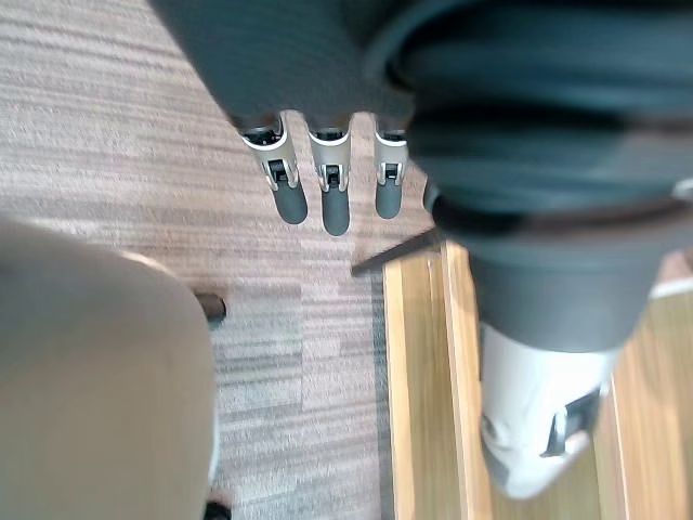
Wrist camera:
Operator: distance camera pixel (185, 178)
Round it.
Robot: 21 in
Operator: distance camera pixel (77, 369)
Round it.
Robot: 4 in
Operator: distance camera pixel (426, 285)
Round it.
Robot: 21 in
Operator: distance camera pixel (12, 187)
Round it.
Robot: 17 in
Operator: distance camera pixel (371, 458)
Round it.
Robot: 23 in
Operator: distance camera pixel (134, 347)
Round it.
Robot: 5 in
